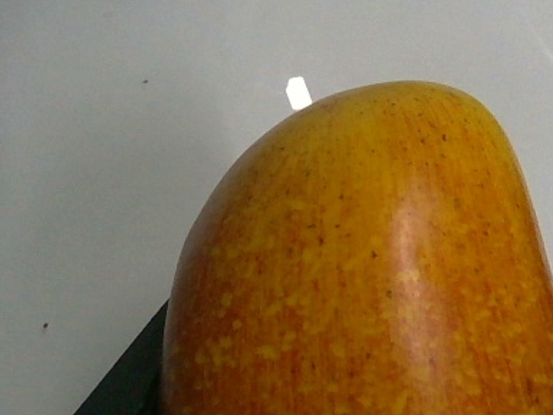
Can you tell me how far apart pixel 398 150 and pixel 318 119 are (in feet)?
0.04

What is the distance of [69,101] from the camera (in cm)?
17.8

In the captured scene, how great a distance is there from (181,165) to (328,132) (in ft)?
0.35

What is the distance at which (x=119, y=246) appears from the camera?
163 mm

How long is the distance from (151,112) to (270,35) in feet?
0.16

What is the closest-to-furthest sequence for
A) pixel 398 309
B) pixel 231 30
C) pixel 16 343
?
pixel 398 309
pixel 16 343
pixel 231 30

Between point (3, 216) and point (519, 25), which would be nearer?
point (3, 216)

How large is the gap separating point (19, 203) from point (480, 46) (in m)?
0.17

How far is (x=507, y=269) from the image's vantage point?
0.220 ft

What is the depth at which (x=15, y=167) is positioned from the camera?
0.552 ft

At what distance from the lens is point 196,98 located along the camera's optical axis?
0.602ft

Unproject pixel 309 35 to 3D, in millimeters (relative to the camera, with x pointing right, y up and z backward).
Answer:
(12, 60, -199)

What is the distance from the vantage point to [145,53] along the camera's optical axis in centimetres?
18.7

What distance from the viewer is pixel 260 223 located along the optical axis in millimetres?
68

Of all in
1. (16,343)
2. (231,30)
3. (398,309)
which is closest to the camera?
(398,309)

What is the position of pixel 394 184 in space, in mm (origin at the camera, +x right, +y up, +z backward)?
(14, 3, -66)

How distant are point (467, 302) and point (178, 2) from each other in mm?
164

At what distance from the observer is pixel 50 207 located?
165 millimetres

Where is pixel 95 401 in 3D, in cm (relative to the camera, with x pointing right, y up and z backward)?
(-2.3, -2.4, -7.5)

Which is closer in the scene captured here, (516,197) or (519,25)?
(516,197)

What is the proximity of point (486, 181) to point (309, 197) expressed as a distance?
0.075 ft

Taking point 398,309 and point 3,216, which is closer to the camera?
point 398,309

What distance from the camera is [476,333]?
0.06 m
